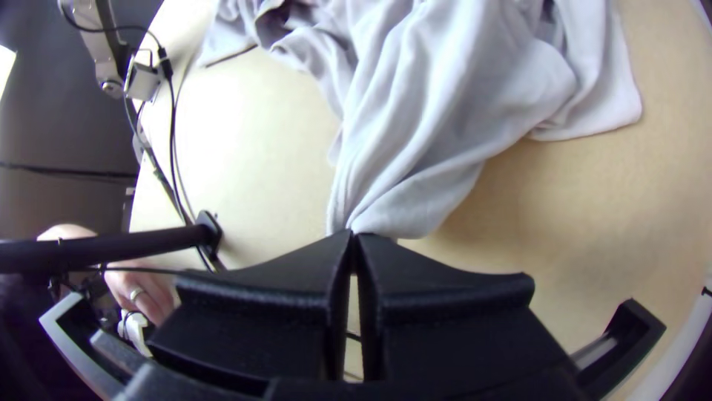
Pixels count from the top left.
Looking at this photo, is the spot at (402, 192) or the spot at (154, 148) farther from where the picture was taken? spot at (154, 148)
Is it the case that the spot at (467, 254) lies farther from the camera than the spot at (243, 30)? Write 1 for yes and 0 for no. 0
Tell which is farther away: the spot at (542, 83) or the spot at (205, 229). spot at (205, 229)
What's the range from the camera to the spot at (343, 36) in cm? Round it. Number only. 19
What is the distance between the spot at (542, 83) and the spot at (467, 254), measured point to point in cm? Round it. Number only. 13
